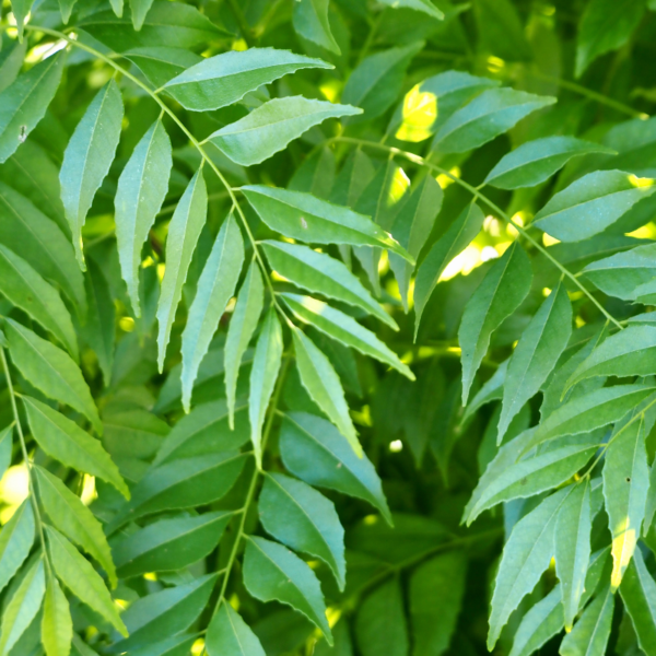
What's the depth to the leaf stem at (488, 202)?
28.0 centimeters
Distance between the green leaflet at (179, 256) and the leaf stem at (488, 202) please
8.0 centimeters
